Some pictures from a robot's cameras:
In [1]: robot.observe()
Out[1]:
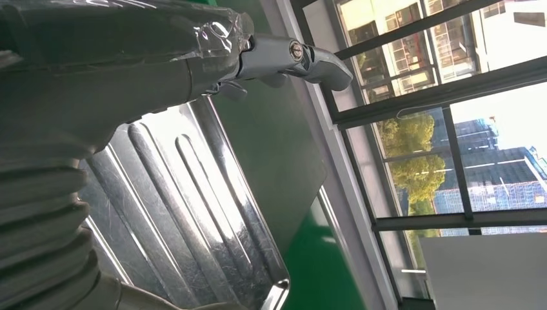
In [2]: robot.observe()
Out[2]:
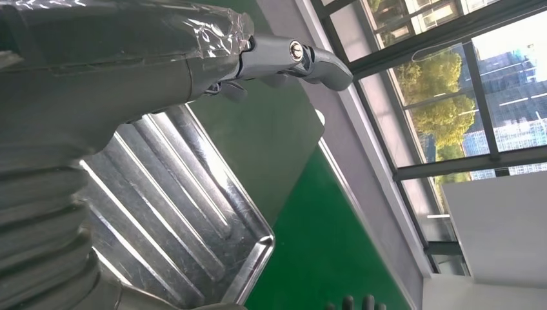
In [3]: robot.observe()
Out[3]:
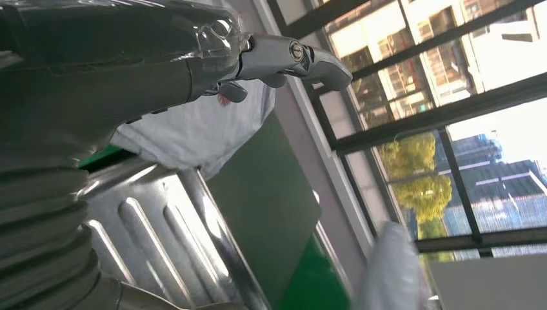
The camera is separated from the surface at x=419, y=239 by 3.073 metres.
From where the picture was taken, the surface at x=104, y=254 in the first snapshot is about 0.232 metres away.
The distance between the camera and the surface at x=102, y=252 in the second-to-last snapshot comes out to 0.268 metres.
